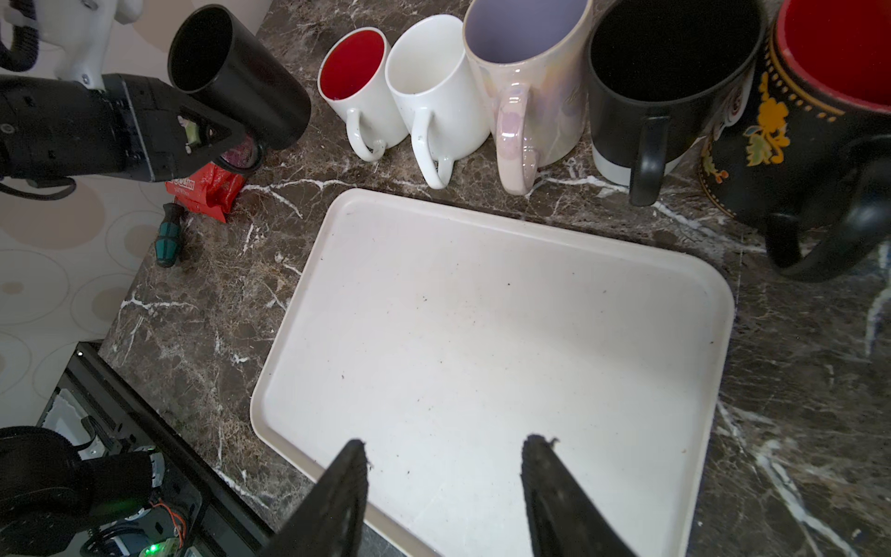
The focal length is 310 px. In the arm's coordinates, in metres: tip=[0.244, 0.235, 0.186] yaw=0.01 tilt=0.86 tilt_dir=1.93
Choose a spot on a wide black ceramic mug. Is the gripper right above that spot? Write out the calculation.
Wide black ceramic mug: pixel (796, 165)
Where the gripper would land: (523, 413)
Offset right in the image ≈ 0.166 m
Offset up in the image ≈ 0.122 m
Image right, in the arm's axes = (cos(yaw), sin(yaw)) = (cos(0.01), sin(0.01)) = (1.000, 0.010)
Image up, in the arm's axes = (-sin(yaw), cos(yaw)) = (-0.010, 1.000)
Move = offset right * image right + offset up * image up = 0.166 * (1.000, 0.010) + 0.122 * (-0.010, 1.000) = (0.165, 0.124) m
New position = tip + move = (0.244, 0.235) + (0.165, 0.124) = (0.409, 0.359) m
Length of the move = sqrt(0.165^2 + 0.124^2) = 0.206 m
Lined up (within 0.02 m)? 0.206 >= 0.02, so no
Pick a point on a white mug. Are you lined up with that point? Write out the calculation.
White mug: pixel (351, 82)
Where the gripper would land: (523, 413)
Offset right in the image ≈ -0.155 m
Offset up in the image ≈ 0.327 m
Image right, in the arm's axes = (cos(yaw), sin(yaw)) = (cos(0.01), sin(0.01)) = (1.000, 0.010)
Image up, in the arm's axes = (-sin(yaw), cos(yaw)) = (-0.010, 1.000)
Move = offset right * image right + offset up * image up = -0.155 * (1.000, 0.010) + 0.327 * (-0.010, 1.000) = (-0.158, 0.325) m
New position = tip + move = (0.244, 0.235) + (-0.158, 0.325) = (0.086, 0.560) m
Length of the move = sqrt((-0.158)^2 + 0.325^2) = 0.361 m
Lined up (within 0.02 m)? 0.361 >= 0.02, so no
